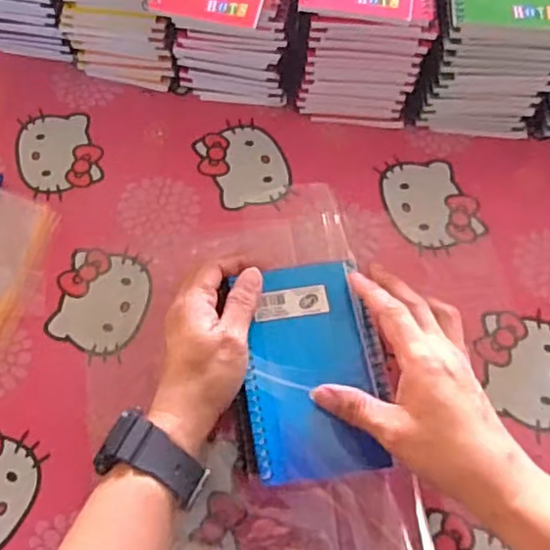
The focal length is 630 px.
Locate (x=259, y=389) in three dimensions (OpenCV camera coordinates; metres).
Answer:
(-0.012, 0.071, 0.414)

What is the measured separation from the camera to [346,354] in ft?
1.41

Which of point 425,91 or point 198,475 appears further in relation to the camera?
point 425,91

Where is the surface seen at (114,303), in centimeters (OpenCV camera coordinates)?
(-12.5, 2.2, 48.4)

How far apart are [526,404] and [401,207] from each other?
0.555 ft

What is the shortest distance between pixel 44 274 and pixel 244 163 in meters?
0.19

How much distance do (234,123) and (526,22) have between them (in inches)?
9.42

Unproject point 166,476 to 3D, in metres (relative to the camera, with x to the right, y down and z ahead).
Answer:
(-0.063, 0.112, 0.368)

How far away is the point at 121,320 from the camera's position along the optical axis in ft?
1.57

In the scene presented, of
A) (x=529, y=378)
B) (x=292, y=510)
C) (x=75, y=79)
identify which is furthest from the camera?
(x=75, y=79)

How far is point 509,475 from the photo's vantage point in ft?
1.18

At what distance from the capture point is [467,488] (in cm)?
36.3

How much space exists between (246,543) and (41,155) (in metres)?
0.34

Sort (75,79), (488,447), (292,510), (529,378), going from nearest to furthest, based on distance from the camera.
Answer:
(488,447) < (292,510) < (529,378) < (75,79)

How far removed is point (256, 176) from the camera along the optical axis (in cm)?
53.3

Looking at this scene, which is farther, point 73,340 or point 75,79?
point 75,79

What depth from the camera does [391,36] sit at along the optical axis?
0.47 metres

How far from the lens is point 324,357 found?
42.7 cm

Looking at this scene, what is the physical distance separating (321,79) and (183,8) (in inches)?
5.28

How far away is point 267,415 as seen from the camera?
1.343ft

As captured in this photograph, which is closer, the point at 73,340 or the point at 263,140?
the point at 73,340

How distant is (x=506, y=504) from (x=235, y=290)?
0.616 ft

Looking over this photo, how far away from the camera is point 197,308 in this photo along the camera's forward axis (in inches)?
15.92
